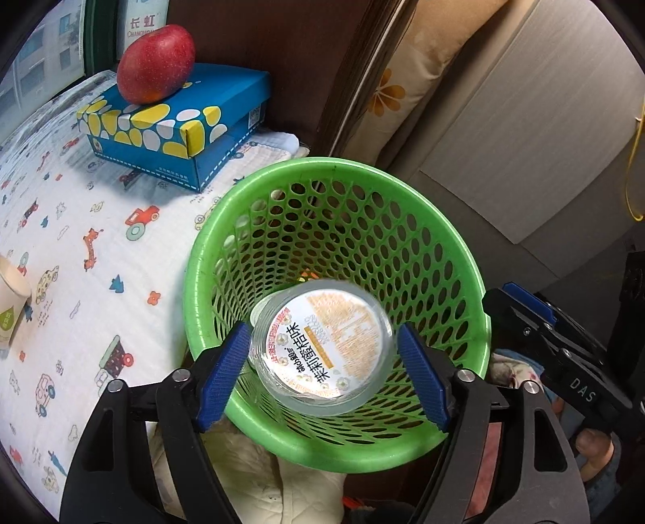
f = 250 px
Q: What's the distance from my viewpoint to the green basket located at (407, 190)? Answer in centimeters. Leave out the unit.
A: 25.3
Q: the depth at the blue tissue box located at (182, 129)? Answer in centimeters. Leave out the unit.
A: 15.7
Q: Camera distance of pixel (353, 61)? Answer in centimeters. Leave out the unit.
A: 22.1
Q: From the camera, how far is pixel (388, 178)? Answer in centimeters. Leave out the unit.
A: 25.0
